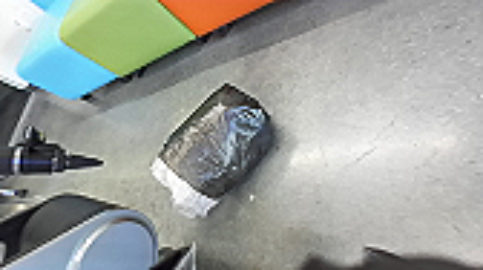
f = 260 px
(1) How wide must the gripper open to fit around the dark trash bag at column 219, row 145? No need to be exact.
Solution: Approximately 29 cm.
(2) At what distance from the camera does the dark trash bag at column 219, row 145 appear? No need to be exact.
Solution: It's 73 cm away.
